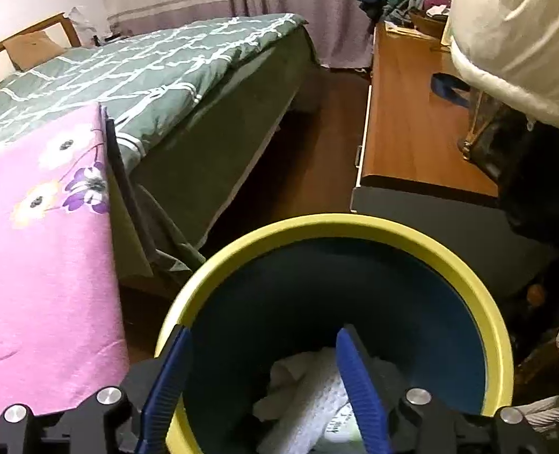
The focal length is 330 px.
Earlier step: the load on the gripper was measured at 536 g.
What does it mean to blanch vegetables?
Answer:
boil briefly, then cool in ice water
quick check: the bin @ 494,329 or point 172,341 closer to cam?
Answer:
point 172,341
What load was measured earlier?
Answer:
536 g
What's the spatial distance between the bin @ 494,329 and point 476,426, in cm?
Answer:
~15.1 cm
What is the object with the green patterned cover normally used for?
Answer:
sleeping or resting
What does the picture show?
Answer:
A gripper is held over a dark round container with a yellow rim and some pale items inside, in a room with a bed, a pink flowered cloth and a wooden surface.
